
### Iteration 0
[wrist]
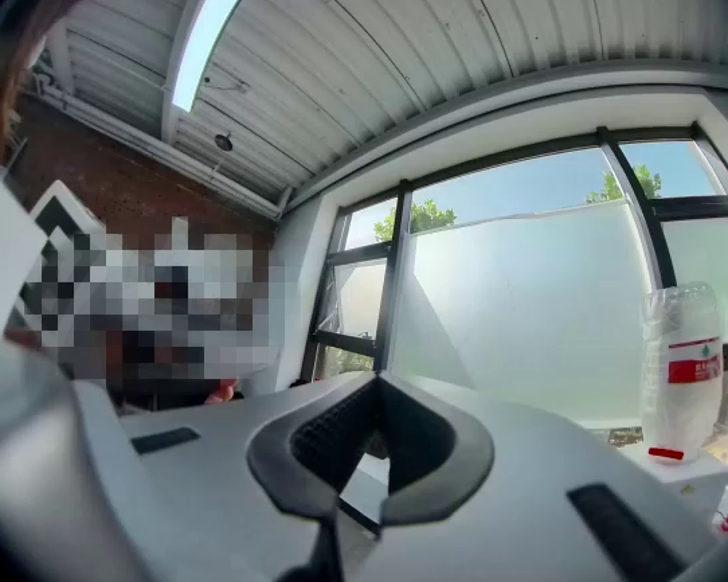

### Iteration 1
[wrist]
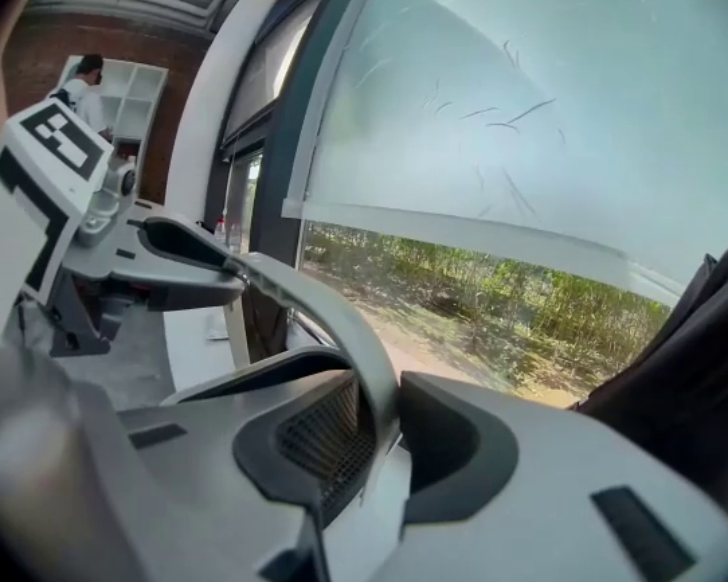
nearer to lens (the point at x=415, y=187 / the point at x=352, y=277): point at x=415, y=187
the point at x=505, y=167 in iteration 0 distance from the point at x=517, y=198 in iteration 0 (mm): 321
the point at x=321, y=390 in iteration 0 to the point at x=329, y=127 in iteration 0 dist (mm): 2118
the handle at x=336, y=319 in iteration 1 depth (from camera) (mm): 102
